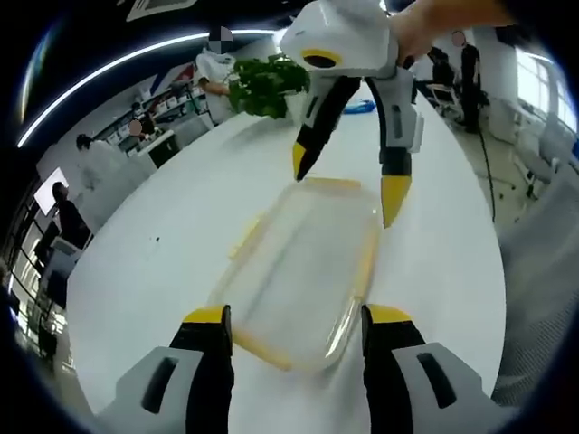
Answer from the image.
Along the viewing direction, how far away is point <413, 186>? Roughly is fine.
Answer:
27 centimeters.
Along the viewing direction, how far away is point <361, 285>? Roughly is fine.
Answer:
19 centimeters.
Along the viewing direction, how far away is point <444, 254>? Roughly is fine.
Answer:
18 centimeters.
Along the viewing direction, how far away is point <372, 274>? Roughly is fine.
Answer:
19 centimeters.
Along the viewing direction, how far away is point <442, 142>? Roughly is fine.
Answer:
35 centimeters.
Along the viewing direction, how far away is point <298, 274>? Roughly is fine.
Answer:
22 centimeters.
